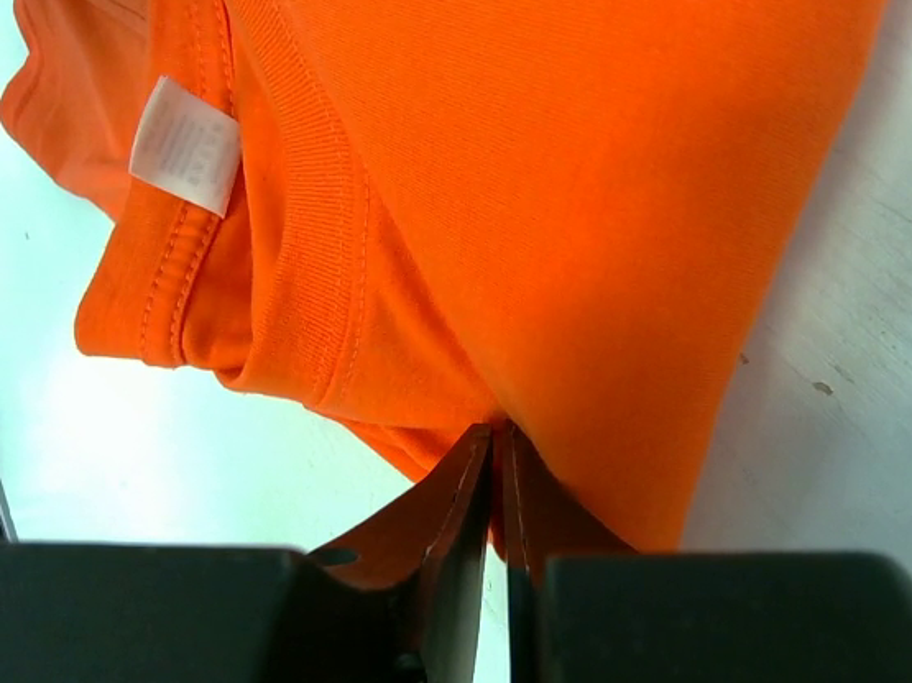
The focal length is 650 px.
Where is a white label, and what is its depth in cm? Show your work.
Position in the image: (184, 145)
Edge pixels: (170, 192), (209, 105)
Span in pixels = √((209 - 170)² + (192 - 105)²) = 95 px
True span ≈ 2.4 cm
Distance = focal length × true span / span in pixels = 650 × 2.4 / 95 = 16.4 cm
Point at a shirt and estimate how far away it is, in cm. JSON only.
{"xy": [541, 178], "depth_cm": 11.9}
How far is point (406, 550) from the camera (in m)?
0.076
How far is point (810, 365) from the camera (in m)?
0.112
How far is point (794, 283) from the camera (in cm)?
11.3
